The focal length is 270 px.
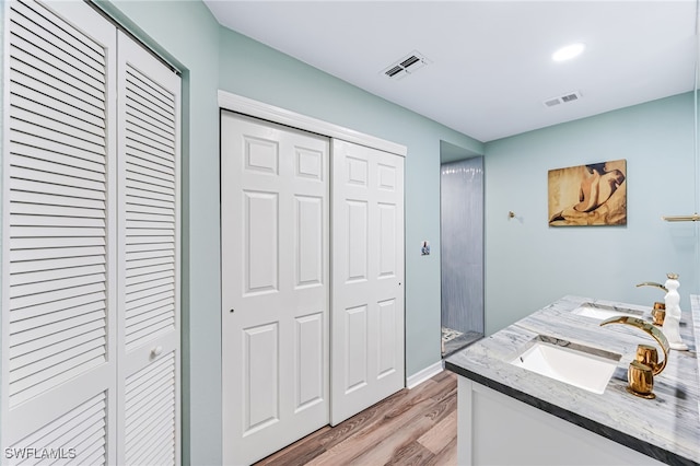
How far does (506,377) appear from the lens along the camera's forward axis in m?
0.97

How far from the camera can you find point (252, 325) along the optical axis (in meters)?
1.59

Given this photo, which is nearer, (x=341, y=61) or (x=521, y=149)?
(x=341, y=61)

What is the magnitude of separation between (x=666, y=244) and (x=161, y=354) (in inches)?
140

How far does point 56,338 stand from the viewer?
29.0 inches

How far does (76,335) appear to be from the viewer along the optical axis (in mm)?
789

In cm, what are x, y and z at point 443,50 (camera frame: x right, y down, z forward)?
(57, -111, 166)

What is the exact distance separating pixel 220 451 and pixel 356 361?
992 mm

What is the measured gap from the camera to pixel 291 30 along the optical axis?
150 cm

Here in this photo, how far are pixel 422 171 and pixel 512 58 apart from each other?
1087 millimetres

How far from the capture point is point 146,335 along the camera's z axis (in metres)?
1.03

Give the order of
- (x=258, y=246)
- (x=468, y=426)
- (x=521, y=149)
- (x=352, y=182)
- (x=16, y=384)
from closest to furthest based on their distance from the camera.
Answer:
(x=16, y=384)
(x=468, y=426)
(x=258, y=246)
(x=352, y=182)
(x=521, y=149)

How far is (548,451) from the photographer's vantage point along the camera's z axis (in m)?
0.86

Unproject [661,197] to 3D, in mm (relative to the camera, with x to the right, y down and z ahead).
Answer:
(2569, -294, 2258)

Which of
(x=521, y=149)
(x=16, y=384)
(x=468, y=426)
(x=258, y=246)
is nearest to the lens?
(x=16, y=384)

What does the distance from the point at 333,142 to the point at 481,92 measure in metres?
1.30

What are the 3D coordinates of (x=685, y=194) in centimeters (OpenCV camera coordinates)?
(264, -31, 215)

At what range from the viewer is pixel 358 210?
2082 millimetres

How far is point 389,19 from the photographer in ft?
4.62

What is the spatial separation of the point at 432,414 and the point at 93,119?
8.50 feet

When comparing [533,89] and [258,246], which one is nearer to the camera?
[258,246]

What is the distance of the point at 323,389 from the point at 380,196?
1499 mm

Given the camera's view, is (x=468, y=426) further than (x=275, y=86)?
No
